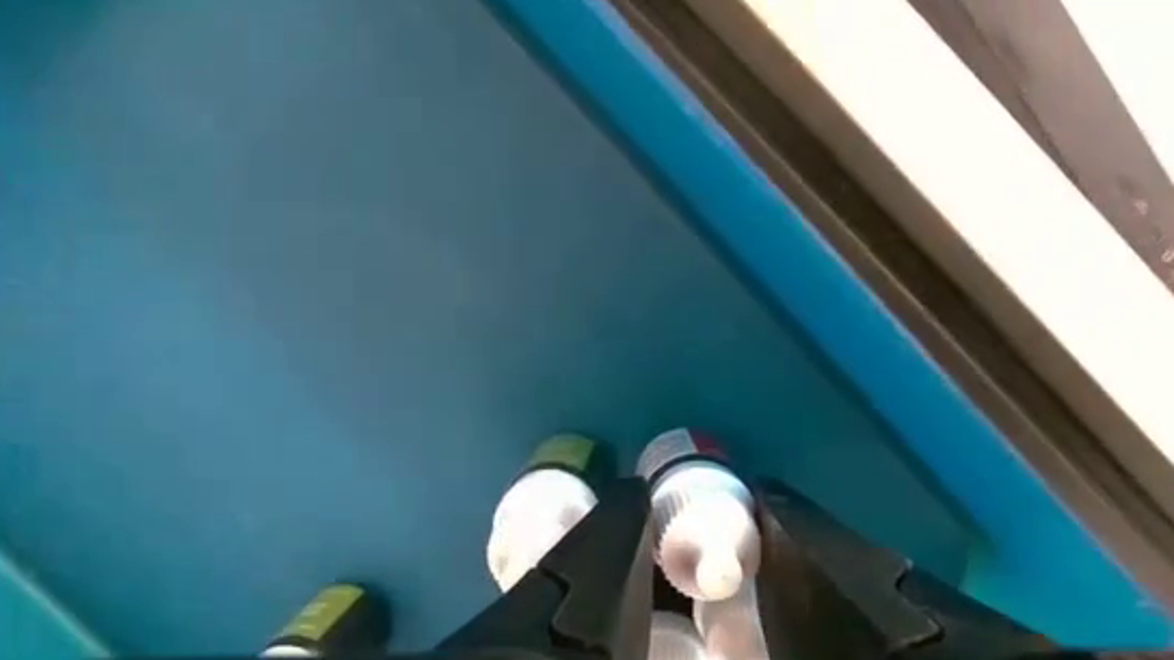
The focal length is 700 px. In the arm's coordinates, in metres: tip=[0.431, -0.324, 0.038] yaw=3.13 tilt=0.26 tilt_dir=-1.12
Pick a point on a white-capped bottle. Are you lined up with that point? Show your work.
White-capped bottle: at (703, 535)
Spot straight below the gripper: (705, 504)
Offset right in the picture ≈ 0.000 m
Offset up in the picture ≈ 0.000 m
Picture right, in the arm's axes = (cos(yaw), sin(yaw)) = (cos(3.13), sin(3.13)) = (-1.000, 0.012)
Picture up, in the arm's axes = (-sin(yaw), cos(yaw)) = (-0.012, -1.000)
Move = offset right · picture right + offset up · picture up = 0.000 · (-1.000, 0.012) + 0.000 · (-0.012, -1.000) = (0.000, 0.000) m
Target = tip + move = (0.431, -0.324) + (0.000, 0.000) = (0.431, -0.324) m
Distance to move = √(0.000² + 0.000²) = 0.000 m
Lined up (within 0.02 m)? 0.000 < 0.02, so yes
